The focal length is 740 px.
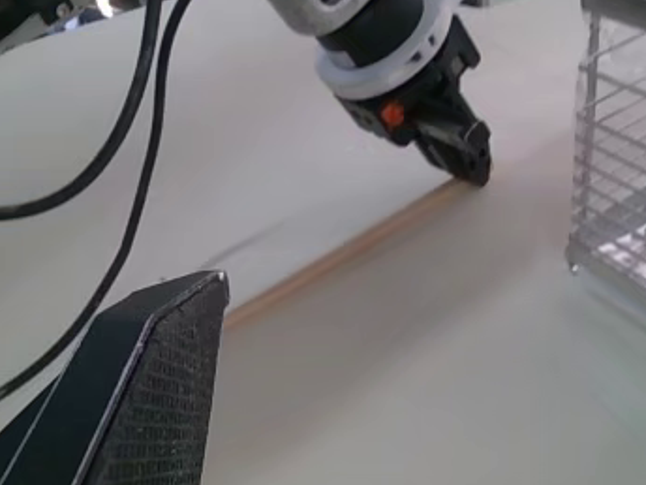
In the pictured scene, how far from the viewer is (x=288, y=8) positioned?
30.9cm

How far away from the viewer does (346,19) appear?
0.310 meters

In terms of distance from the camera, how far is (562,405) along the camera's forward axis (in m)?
0.291

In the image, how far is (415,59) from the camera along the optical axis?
332 millimetres

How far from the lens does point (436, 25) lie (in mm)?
325

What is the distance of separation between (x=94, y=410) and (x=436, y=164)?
35.6 cm

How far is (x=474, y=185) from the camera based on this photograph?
40.7cm

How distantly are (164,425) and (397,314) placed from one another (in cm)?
27.1

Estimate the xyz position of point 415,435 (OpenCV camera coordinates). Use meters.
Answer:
(0.037, 0.076, 0.290)

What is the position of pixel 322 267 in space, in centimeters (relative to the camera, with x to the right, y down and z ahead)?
(0.0, 1.3, 37.1)

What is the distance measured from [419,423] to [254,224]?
0.523 feet

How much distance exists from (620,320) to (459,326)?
0.228 ft

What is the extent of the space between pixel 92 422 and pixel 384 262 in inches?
12.20

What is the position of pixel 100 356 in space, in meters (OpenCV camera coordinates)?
(-0.021, 0.011, 0.072)

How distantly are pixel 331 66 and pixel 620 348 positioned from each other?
0.591ft

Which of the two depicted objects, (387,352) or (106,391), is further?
(387,352)

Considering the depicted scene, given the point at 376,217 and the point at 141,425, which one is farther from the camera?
the point at 376,217

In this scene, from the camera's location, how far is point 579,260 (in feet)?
1.133

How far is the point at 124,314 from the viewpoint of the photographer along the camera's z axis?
7.9 cm

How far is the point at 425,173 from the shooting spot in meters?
0.423
